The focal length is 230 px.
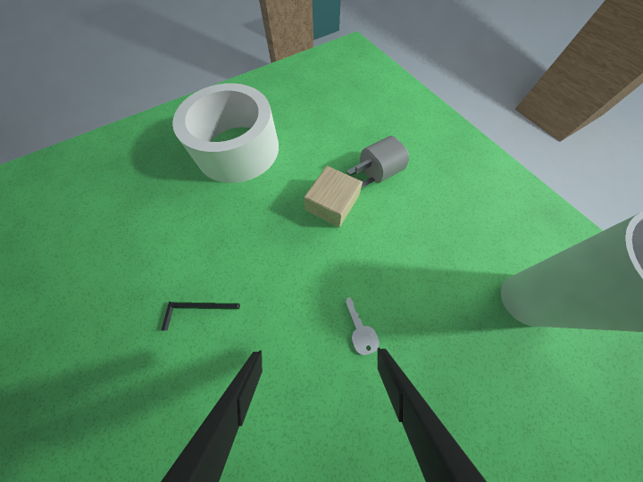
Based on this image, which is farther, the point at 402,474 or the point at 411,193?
the point at 411,193

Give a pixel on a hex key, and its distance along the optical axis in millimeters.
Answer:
(195, 306), 207 millimeters

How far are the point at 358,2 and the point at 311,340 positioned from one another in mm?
2413

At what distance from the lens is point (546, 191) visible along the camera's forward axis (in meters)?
0.258

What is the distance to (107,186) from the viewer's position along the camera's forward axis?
26.6 centimetres

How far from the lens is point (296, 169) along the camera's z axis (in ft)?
0.896

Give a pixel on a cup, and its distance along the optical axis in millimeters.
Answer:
[585, 284], 138 millimeters

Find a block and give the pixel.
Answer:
(332, 195)

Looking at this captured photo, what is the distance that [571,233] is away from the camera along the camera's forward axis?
0.237m

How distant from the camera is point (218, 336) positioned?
20.2 centimetres

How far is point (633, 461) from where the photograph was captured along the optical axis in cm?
16.6

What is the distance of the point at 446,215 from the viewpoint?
247mm

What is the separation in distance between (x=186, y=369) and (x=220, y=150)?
197 mm

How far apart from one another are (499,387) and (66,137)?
1903 millimetres

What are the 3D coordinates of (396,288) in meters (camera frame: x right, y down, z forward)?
(0.070, 0.045, 0.217)

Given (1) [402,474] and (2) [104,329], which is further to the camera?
(2) [104,329]

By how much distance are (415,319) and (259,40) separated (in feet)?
6.527

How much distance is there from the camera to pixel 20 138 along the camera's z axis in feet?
3.952

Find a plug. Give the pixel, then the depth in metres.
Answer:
[381, 161], 0.235 metres

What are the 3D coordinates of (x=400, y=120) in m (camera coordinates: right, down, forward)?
(0.104, -0.159, 0.303)
